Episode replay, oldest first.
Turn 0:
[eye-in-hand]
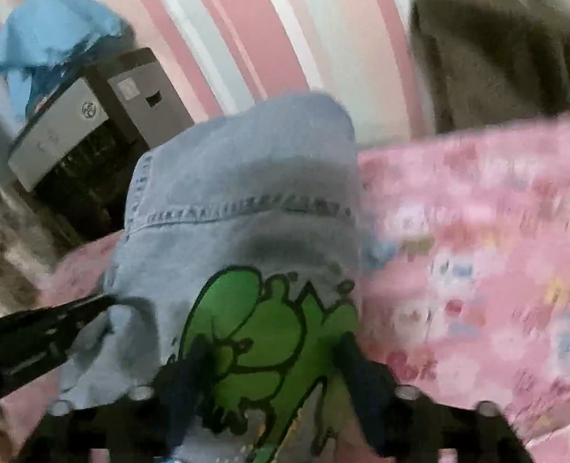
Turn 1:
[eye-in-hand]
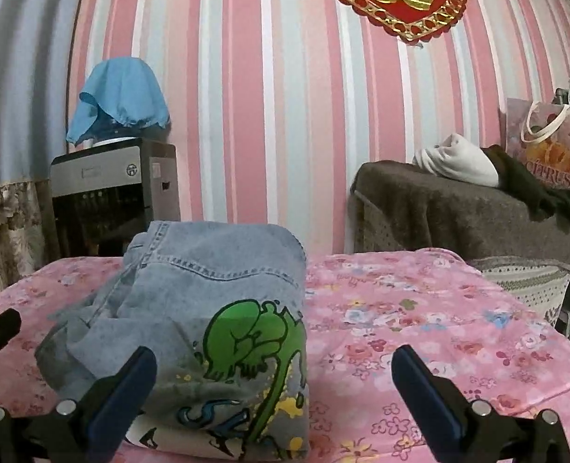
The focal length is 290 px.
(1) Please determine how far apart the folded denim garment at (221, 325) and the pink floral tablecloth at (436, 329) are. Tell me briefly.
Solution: approx 24.2 centimetres
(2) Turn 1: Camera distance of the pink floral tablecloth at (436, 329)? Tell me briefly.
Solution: That's 28.8 centimetres.
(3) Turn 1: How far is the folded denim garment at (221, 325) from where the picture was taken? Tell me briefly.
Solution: Close to 22.7 centimetres.
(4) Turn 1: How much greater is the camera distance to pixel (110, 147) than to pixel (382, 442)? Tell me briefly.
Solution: Close to 51.8 centimetres.
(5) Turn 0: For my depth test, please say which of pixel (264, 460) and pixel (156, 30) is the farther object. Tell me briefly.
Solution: Pixel (156, 30), it's more distant.
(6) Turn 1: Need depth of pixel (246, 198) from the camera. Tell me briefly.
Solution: It's 103.7 centimetres away.
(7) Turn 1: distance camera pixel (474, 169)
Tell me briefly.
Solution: 69.1 centimetres or so.
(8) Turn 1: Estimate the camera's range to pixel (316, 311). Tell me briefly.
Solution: About 36.5 centimetres.
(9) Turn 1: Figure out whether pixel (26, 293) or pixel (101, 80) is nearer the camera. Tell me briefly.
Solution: The nearer one is pixel (26, 293).
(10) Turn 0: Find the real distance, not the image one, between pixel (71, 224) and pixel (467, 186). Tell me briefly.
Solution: Approximately 80.9 centimetres.
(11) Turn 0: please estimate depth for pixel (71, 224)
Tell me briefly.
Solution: Roughly 59.7 centimetres from the viewpoint.
